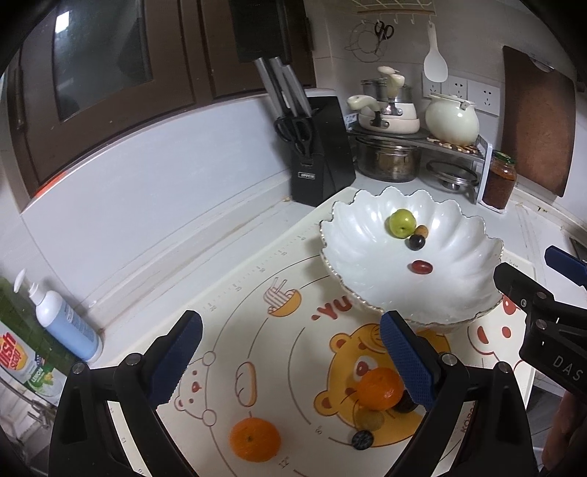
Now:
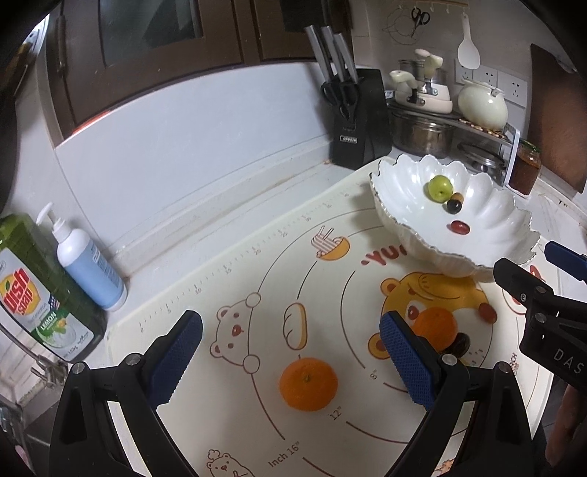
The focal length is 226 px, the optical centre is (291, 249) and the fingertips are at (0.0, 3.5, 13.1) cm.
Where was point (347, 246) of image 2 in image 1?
[299, 300]
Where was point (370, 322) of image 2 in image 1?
[317, 380]
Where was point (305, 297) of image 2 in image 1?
[256, 355]
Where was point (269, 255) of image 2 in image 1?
[224, 312]
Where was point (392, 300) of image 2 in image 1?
[341, 357]
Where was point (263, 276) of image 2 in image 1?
[218, 334]
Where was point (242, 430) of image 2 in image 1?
[205, 472]
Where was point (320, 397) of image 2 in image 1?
[264, 450]
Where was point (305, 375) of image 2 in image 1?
[247, 435]
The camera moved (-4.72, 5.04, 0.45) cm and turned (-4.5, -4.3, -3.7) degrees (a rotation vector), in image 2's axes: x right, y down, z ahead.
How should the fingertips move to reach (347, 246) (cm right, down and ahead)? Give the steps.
In image 1: (299, 300)
Lens distortion: small
With the camera's turn undone = (299, 300) rotated by (4.5, 4.3, 3.7) degrees = (313, 283)
Parallax in y = 283 - 246 = 37 px
Pixels from centre = 283 - 249 = 34 px
Depth = (focal length * move down - pixels from centre * move ahead) / parallax = (226 * 5.04 - 34 * 0.45) / 37 = (1139.04 - 15.3) / 37 = 1123.74 / 37 = 30.4 cm
Right of the camera ~ 7.8 cm
Down from the camera ~ -0.4 cm
Offset = (right, down, depth) - fingertips = (7.8, -0.4, 30.4) - (0.0, 3.5, 13.1) = (7.8, -3.9, 17.3) cm
Between the fingers? no
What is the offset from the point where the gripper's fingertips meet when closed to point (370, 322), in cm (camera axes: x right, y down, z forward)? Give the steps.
In image 1: (317, 380)
Lens distortion: too large to triangulate
Depth ~ 21.8 cm
Right of the camera ~ 8.3 cm
Down from the camera ~ 7.7 cm
Offset = (right, down, depth) - fingertips = (8.3, 7.7, 21.8) - (0.0, 3.5, 13.1) = (8.3, 4.2, 8.7) cm
Between the fingers? no
